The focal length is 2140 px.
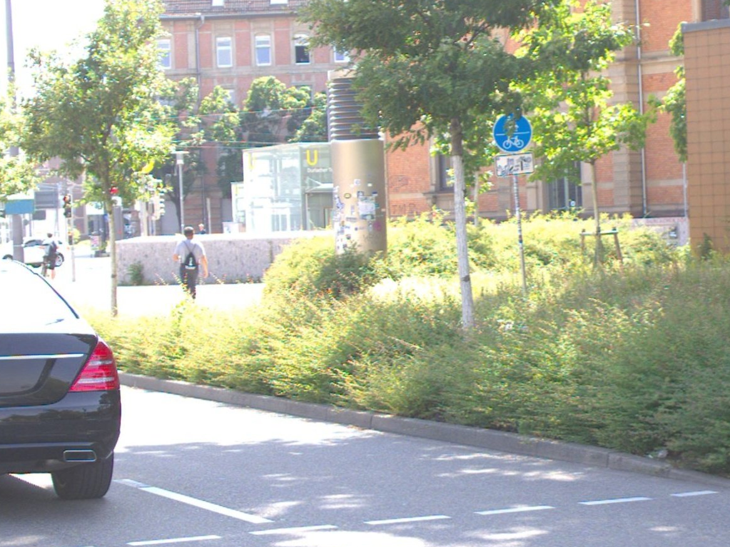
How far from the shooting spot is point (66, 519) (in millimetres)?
12321

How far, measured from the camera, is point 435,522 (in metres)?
11.8

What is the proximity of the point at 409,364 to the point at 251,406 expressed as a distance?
3217mm

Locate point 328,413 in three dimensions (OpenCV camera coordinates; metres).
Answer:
(-0.33, 1.25, 19.31)

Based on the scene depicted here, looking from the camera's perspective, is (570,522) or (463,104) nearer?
(570,522)

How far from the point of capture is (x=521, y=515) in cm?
1213

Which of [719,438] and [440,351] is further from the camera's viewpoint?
[440,351]

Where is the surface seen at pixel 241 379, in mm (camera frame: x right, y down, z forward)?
(-1275, 1089, 22087)

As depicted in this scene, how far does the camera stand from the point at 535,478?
14.0 meters

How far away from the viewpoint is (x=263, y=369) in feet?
69.4

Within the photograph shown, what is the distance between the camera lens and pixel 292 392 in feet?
68.7

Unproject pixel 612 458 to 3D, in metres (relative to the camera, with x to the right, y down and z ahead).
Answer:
(1.67, 1.24, 14.48)

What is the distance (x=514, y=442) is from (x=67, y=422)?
4910 millimetres

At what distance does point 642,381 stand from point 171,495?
3.29 m

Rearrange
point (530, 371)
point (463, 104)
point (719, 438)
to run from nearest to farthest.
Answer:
1. point (719, 438)
2. point (530, 371)
3. point (463, 104)

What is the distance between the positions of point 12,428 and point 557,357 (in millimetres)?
5189

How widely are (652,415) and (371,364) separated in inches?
205

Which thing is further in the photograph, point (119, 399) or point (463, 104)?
point (463, 104)

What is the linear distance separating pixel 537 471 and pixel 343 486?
4.86ft

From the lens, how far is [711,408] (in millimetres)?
13450

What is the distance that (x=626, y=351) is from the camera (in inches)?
593

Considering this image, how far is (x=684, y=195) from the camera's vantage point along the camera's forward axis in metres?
71.6

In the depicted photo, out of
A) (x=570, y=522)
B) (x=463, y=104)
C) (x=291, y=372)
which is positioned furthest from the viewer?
(x=291, y=372)
